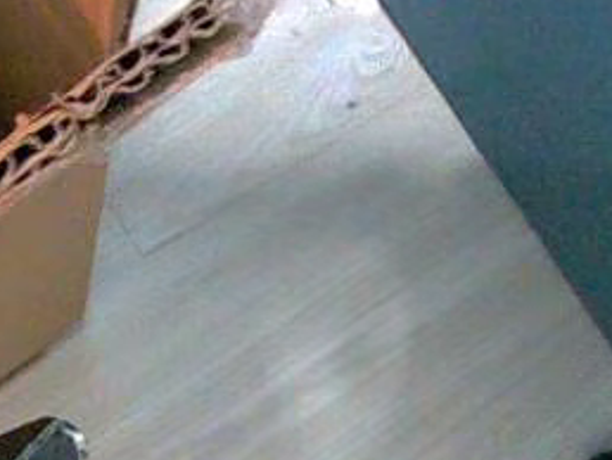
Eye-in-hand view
The spot at pixel (297, 326) lies at roughly 23.3 inches from the camera.
The camera sees the spot at pixel (473, 449) at a depth of 23.4 inches.
Between the spot at pixel (383, 32) and the spot at pixel (58, 451), the lens is nearest to the spot at pixel (58, 451).
From where the picture was taken, the spot at pixel (181, 77) is about 5.3 inches away.
The distance from the camera to the spot at pixel (504, 387) is 24.1 inches.
Looking through the camera, the spot at pixel (326, 404) is about 22.9 inches away.
As the crow flies, the spot at pixel (504, 387) to the spot at pixel (297, 326) is 5.6 inches.
